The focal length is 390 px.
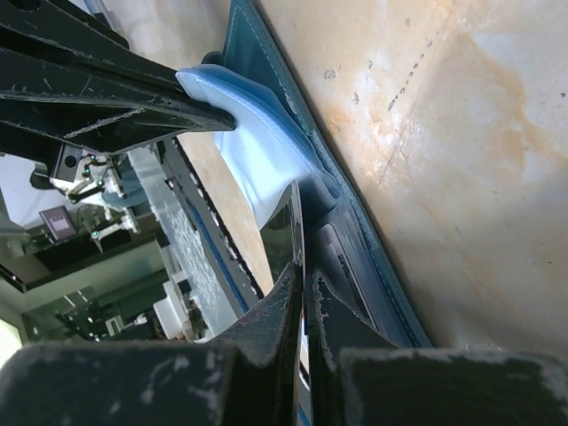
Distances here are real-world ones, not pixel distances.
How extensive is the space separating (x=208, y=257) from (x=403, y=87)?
378mm

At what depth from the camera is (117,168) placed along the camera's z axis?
307.7cm

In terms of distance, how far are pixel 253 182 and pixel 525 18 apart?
131mm

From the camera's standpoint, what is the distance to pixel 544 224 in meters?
0.07

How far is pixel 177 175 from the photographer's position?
1.426 feet

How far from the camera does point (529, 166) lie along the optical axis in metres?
0.07

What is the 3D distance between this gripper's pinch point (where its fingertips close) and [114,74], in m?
0.10

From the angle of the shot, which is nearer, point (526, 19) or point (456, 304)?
point (526, 19)

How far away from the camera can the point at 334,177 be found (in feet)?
0.41

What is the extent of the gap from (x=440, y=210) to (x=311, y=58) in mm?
61

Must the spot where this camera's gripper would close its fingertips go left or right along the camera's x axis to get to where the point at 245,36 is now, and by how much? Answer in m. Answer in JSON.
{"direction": "left", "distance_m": 0.023}

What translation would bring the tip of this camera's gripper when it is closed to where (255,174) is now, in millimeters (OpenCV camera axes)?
(-21, -38, 22)

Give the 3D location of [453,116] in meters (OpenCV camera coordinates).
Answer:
(0.036, -0.020, 0.078)

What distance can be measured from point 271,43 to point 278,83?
1.3 cm

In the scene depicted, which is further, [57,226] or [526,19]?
[57,226]

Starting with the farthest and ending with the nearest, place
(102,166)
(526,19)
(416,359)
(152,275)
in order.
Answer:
(152,275) → (102,166) → (526,19) → (416,359)

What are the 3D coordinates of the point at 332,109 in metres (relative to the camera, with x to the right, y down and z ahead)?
(0.015, -0.032, 0.118)

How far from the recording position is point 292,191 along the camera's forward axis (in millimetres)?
137

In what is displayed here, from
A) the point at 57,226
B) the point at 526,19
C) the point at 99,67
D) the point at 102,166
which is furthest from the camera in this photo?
the point at 57,226

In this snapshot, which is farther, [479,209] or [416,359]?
[479,209]

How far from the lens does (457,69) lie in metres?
0.07

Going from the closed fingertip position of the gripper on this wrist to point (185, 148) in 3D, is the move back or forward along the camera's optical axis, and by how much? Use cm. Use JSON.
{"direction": "forward", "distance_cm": 20.9}

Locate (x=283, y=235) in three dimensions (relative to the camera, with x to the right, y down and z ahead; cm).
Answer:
(0.0, 0.9, 16.1)

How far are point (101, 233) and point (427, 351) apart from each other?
4021 mm

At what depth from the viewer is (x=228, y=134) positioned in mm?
182

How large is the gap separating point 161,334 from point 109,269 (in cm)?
477.3

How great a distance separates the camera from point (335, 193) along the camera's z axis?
12.5cm
